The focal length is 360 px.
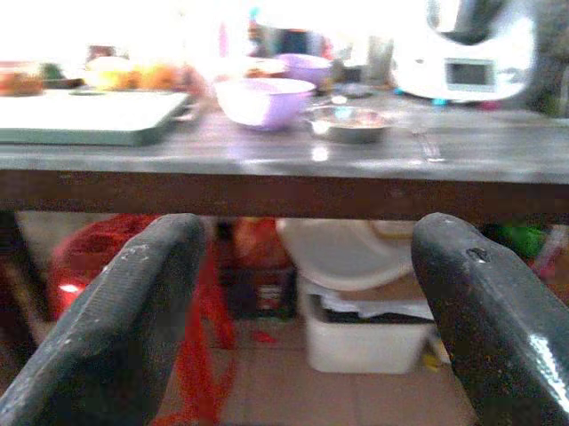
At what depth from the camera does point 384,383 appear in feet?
3.10

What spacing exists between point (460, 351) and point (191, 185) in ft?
1.29

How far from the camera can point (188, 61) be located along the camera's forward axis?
0.75m

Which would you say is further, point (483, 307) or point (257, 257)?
point (257, 257)

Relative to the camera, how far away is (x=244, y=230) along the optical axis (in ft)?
3.43

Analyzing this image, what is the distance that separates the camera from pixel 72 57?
0.94m

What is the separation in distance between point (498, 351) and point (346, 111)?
54.4cm

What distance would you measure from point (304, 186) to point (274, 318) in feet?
2.58

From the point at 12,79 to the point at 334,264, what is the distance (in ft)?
2.49

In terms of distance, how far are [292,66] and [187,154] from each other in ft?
1.61

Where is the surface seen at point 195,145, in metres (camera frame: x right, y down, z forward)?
(-0.120, -0.087, 0.476)

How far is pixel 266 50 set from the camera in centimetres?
96.4

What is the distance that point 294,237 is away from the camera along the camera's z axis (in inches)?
39.90

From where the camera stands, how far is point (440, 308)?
8.3cm

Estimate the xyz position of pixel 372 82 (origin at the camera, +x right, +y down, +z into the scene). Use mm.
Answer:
(236, -350, 977)

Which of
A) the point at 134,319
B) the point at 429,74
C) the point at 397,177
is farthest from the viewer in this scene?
the point at 429,74

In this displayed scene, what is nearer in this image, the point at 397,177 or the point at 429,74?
the point at 397,177

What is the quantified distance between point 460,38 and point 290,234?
63.2cm

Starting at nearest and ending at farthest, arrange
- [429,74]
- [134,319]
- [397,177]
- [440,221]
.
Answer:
[134,319]
[440,221]
[397,177]
[429,74]

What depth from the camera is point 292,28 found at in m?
0.92

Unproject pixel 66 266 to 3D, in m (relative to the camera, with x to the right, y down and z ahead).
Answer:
(-0.390, 0.100, 0.633)

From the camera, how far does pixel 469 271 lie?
0.07 metres

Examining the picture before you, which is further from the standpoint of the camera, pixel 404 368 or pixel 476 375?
pixel 404 368
